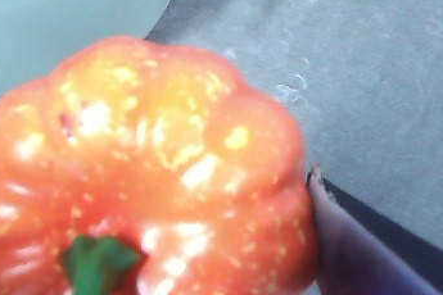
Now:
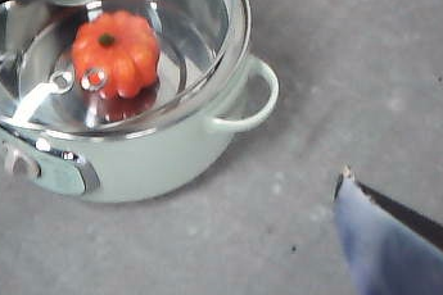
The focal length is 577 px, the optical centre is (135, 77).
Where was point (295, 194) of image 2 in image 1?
[251, 73]
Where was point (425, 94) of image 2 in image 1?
out of view
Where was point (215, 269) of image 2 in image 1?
hidden
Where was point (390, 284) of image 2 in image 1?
on the gripper
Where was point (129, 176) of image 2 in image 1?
[23, 55]
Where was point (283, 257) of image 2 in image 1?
hidden
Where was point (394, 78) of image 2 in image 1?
out of view
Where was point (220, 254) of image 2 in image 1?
hidden
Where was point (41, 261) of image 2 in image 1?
out of view
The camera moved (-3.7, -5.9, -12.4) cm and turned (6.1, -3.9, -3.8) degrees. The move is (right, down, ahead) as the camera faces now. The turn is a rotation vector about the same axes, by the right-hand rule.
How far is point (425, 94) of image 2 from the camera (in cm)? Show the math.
Same point in image 1: out of view, so can't triangulate
Estimated depth ≈ 57.5 cm
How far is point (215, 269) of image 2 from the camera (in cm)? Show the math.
Same point in image 1: hidden, so can't triangulate
Estimated depth ≈ 49.2 cm
